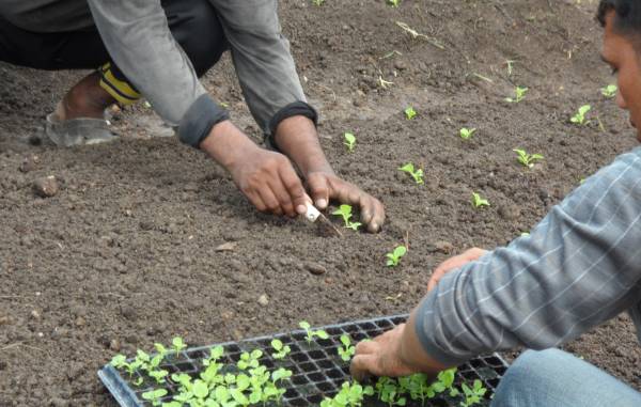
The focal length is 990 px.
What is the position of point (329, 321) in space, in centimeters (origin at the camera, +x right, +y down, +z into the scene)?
(3, 36, 304)

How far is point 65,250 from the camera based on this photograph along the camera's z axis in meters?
3.22

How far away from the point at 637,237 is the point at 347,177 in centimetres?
212

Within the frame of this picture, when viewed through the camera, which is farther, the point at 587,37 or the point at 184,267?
the point at 587,37

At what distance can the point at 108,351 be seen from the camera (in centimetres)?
279

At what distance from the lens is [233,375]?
2607 mm

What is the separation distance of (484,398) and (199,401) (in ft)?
2.60

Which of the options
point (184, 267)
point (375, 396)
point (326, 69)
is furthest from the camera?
point (326, 69)

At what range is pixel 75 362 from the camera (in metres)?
2.73

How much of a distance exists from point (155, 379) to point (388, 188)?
1.45 m

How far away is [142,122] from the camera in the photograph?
4.43 meters

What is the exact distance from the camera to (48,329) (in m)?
2.86

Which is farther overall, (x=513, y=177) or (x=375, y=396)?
(x=513, y=177)

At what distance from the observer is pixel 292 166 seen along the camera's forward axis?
3.46 meters

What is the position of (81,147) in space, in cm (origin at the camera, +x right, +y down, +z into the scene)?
(-94, -22, 394)

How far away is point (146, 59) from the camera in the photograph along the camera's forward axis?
3.35m

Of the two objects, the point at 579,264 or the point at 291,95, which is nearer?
the point at 579,264

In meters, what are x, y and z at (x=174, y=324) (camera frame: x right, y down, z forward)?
(-0.43, 0.35, 2.92)

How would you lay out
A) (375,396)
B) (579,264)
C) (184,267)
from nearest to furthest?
(579,264) < (375,396) < (184,267)

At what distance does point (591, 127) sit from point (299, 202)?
184 centimetres

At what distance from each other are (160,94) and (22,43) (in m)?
0.80

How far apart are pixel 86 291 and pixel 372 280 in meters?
0.91

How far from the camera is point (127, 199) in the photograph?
3.55m
